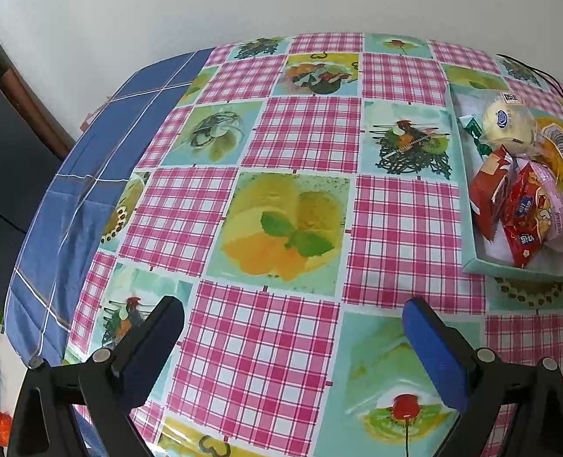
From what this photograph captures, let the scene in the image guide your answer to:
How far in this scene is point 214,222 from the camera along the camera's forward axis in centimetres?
25.3

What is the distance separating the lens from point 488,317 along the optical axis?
0.156 meters

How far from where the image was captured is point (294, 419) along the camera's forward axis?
0.153 metres

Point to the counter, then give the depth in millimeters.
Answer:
(306, 134), 283 millimeters

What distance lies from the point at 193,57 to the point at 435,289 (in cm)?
60.5

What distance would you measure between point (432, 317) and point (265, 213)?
0.182 metres

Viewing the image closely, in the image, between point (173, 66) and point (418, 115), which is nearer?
point (418, 115)

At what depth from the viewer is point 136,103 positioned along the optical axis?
1.436ft

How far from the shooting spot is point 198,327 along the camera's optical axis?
207 millimetres

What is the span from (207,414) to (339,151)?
272mm

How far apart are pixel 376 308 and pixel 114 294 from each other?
0.839 feet

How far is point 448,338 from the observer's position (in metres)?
0.072

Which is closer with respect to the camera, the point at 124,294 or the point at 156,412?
the point at 156,412

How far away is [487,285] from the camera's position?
0.167 meters

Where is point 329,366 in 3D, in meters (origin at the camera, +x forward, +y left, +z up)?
(0.169, -0.033, -0.098)

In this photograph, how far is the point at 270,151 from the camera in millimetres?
280

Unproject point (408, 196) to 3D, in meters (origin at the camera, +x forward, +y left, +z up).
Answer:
(0.221, -0.115, 0.028)

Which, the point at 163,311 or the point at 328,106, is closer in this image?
the point at 163,311
